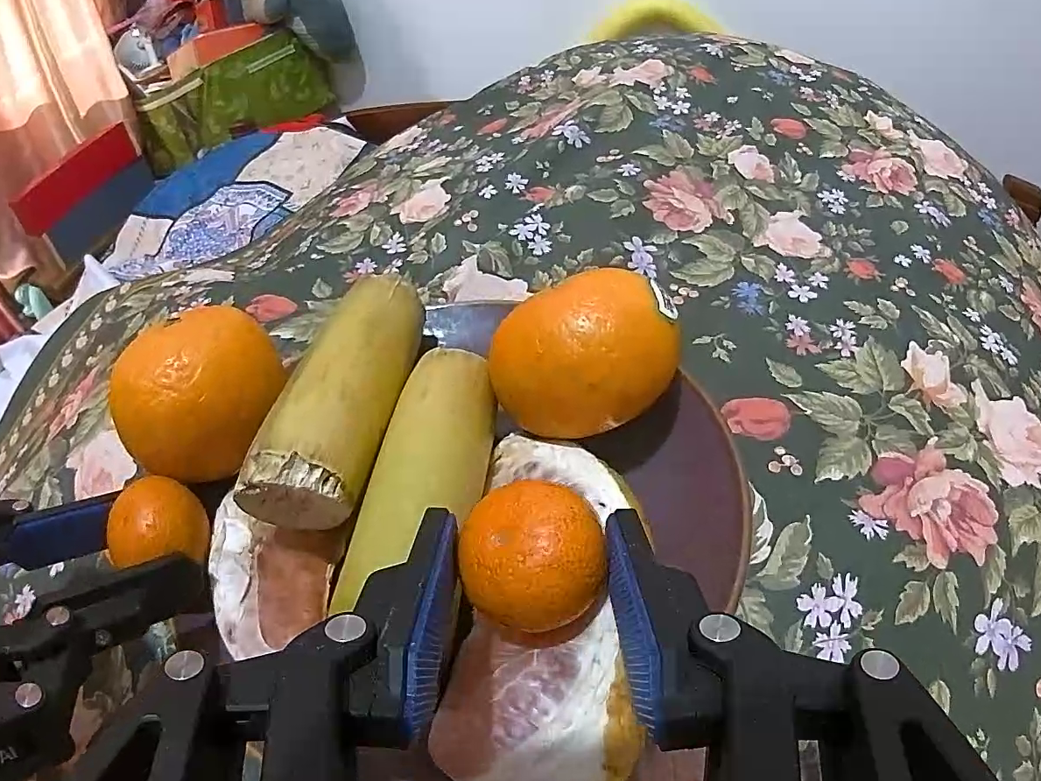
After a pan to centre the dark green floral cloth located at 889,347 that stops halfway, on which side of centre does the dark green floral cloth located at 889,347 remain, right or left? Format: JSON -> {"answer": "right"}
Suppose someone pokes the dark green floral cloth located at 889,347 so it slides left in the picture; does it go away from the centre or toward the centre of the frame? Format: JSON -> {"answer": "toward the centre"}
